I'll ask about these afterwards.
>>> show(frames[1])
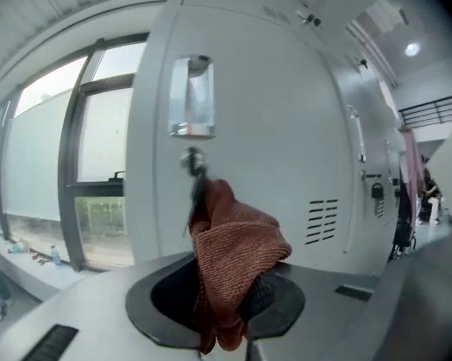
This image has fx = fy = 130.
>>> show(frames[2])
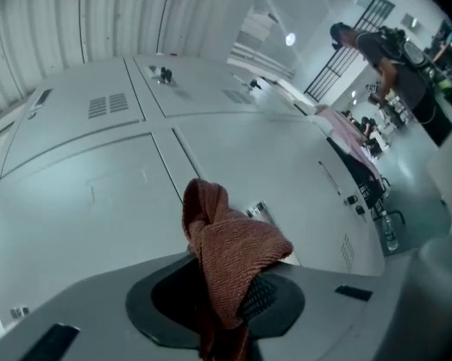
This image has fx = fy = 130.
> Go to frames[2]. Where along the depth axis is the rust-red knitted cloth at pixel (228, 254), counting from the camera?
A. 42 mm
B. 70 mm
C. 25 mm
B
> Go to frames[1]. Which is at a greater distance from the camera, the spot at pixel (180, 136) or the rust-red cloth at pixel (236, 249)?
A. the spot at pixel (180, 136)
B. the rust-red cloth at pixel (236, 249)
A
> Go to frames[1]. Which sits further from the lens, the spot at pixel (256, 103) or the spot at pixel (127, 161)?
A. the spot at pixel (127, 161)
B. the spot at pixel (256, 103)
B
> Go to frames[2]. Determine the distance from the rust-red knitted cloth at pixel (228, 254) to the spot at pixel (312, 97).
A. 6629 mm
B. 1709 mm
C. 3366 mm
A
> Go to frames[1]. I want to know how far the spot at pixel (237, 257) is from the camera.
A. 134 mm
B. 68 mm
B
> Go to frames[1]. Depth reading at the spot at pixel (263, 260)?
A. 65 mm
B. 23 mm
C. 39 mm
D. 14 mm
A
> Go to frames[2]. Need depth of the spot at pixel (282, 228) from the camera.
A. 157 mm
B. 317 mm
A
